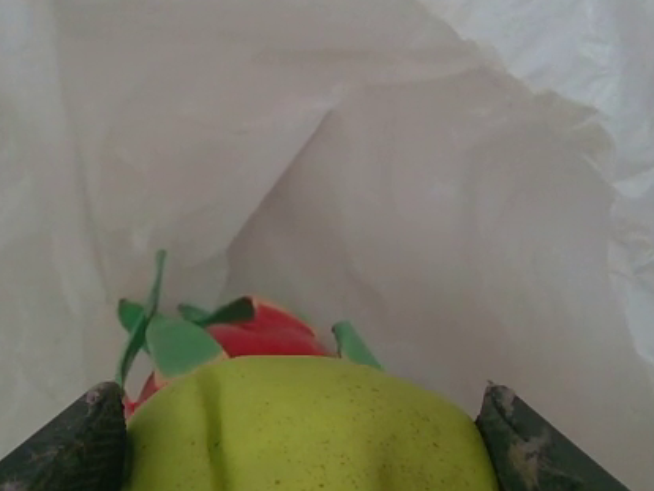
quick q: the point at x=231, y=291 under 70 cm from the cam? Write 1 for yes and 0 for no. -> 1
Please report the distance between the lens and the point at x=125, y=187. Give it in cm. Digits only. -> 37.0
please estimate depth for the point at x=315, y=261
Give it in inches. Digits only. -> 12.3
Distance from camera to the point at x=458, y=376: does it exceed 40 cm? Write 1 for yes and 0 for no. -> 0
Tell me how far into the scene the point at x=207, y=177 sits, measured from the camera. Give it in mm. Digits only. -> 361
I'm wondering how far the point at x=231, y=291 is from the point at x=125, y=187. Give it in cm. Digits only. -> 11.0
